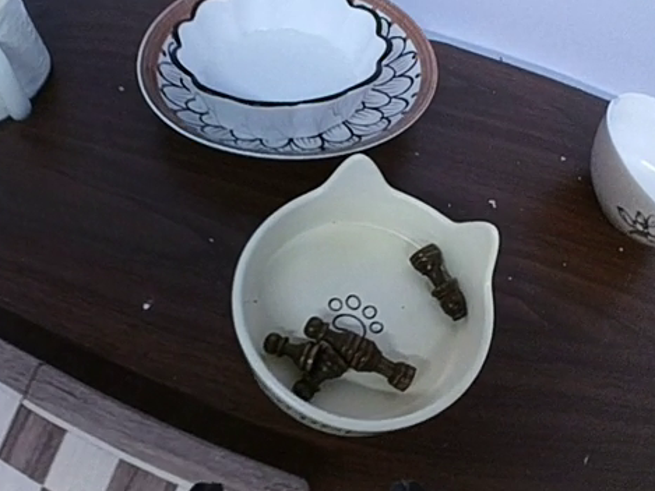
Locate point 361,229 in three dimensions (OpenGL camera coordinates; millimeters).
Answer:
(19, 9, -267)

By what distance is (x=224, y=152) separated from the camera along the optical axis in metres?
0.301

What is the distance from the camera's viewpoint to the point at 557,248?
0.959 feet

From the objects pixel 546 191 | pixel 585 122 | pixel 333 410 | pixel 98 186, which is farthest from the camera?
pixel 585 122

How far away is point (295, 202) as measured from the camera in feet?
0.790

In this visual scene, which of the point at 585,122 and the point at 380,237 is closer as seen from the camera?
the point at 380,237

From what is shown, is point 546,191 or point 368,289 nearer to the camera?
point 368,289

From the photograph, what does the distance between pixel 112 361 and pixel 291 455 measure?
0.106 metres

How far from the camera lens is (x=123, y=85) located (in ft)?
1.065

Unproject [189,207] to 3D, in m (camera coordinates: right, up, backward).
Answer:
(-0.084, 0.024, -0.279)

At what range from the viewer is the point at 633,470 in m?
0.225

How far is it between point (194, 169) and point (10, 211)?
0.130m

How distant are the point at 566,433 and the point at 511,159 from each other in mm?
191

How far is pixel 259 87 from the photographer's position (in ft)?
1.034

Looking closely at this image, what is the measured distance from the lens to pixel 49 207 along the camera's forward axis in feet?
0.884

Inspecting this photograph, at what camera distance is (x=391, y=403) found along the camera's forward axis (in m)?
0.217

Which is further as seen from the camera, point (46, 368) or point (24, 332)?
point (24, 332)

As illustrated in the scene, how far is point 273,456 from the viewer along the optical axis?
0.217m

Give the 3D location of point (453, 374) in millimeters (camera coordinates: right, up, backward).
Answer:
(61, -62, -219)

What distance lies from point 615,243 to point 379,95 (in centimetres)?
20.1

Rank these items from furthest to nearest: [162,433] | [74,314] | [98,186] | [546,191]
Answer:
[546,191] > [98,186] > [74,314] > [162,433]

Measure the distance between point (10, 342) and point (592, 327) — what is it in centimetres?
35.4

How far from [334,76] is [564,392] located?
0.839 ft
